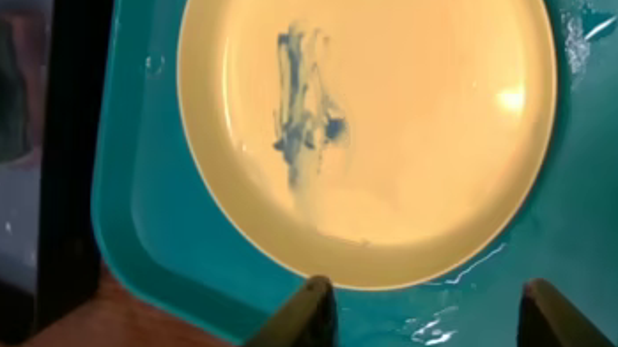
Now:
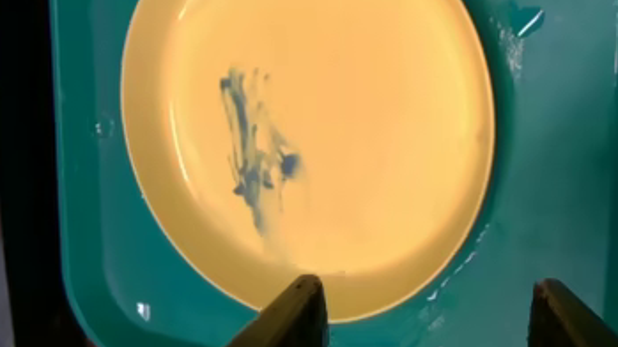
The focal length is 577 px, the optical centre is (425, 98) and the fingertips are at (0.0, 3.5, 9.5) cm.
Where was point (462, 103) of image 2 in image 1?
[520, 94]
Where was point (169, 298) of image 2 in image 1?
[191, 237]
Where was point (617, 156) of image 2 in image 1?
out of view
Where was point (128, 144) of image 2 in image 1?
[179, 84]
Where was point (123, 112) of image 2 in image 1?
[178, 52]
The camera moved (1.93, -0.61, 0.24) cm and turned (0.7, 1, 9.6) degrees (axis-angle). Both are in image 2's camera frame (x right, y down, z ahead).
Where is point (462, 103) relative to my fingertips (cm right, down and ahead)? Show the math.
Same point in image 1: (520, 94)
Lens distortion: small
Corrected for the turn = (520, 94) rotated by (-0.7, -1, -9.6) degrees = (508, 86)
Shift in x = 508 - 462 = 46 px
Pixels from centre = 508 - 425 = 83 px
Depth = (focal length * move right - pixels from centre * move ahead) / shift = (577 * 1.93 - 83 * 0.24) / 46 = (1113.61 - 19.92) / 46 = 1093.69 / 46 = 23.8 cm
Right of the camera = (x - centre x) * depth / focal length = (462 - 425) * 23.8 / 577 = 1.5 cm
Down from the camera = (y - centre y) * depth / focal length = (103 - 98) * 23.8 / 577 = 0.2 cm
From the fingertips = (right, down, depth) - fingertips = (1.5, 0.2, 23.8) - (0.0, 3.5, 9.5) = (1.5, -3.3, 14.3) cm
Is that point where the fingertips would close? no
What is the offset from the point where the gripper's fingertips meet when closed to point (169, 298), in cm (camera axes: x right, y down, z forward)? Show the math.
Same point in image 1: (191, 237)
Lens distortion: small
Corrected for the turn = (191, 237) rotated by (-0.7, -1, -9.6) degrees = (206, 284)
Shift in x = 206 - 169 = 37 px
Pixels from centre = 206 - 425 = -219 px
Depth = (focal length * move right - pixels from centre * move ahead) / shift = (577 * 1.93 - (-219) * 0.24) / 37 = (1113.61 - (-52.56)) / 37 = 1166.17 / 37 = 31.5 cm
Right of the camera ~ -14.1 cm
Down from the camera ~ 11.0 cm
From the fingertips = (right, down, depth) - fingertips = (-14.1, 11.0, 31.5) - (0.0, 3.5, 9.5) = (-14.1, 7.5, 22.0) cm
Is that point where the fingertips would close? no
